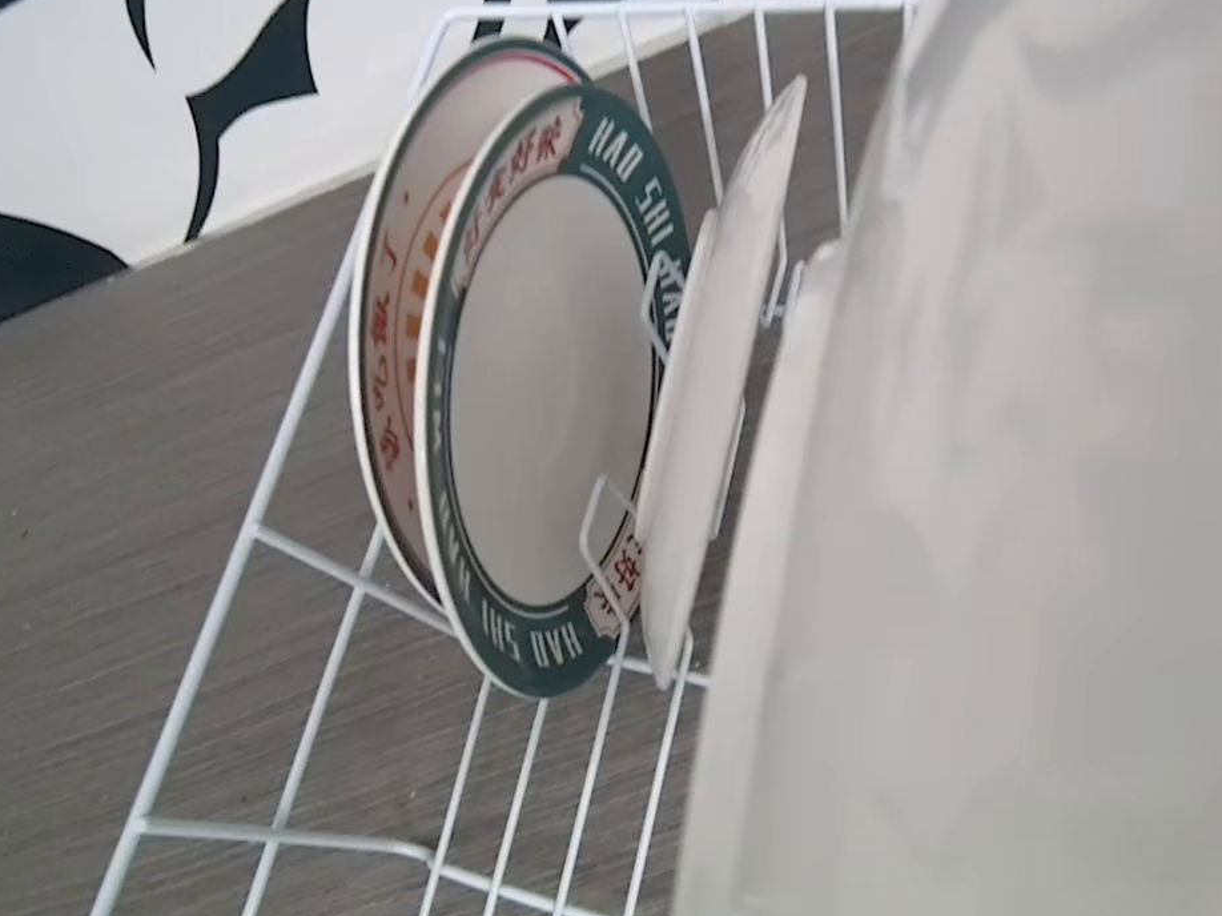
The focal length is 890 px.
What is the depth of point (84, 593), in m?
0.440
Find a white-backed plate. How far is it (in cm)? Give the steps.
Position in the image: (527, 266)
Edge pixels: (499, 682), (584, 85)
Span in the image = √((584 − 499)² + (682 − 85)²) = 603 px
Physical span ≈ 17.4 cm
Depth = focal length × physical span ÷ span in the image = 890 × 17.4 ÷ 603 = 25.7 cm
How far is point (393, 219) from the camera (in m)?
0.210
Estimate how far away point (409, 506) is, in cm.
23.0
